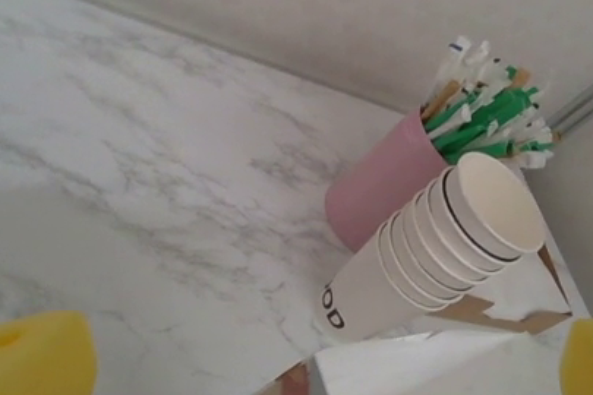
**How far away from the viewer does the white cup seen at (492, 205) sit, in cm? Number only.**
43.5

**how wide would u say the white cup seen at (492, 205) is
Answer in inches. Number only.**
3.3

